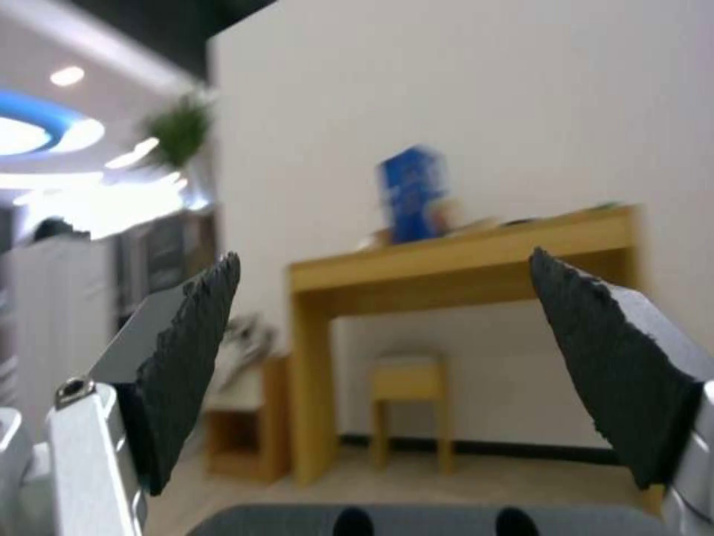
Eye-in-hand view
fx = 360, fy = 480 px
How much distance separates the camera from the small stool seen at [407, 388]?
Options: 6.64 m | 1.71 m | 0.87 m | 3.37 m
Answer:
1.71 m
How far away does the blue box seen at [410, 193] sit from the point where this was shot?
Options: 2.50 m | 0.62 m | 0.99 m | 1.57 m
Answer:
1.57 m
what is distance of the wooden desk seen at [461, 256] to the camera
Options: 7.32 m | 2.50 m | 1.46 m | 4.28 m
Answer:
1.46 m
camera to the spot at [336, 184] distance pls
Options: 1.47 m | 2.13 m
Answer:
2.13 m
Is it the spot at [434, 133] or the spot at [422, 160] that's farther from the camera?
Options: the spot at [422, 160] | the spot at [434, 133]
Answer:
the spot at [434, 133]
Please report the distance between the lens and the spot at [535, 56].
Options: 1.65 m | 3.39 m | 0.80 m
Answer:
1.65 m
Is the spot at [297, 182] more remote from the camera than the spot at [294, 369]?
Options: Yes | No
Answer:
Yes
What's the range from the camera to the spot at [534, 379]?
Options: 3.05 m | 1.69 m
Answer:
1.69 m
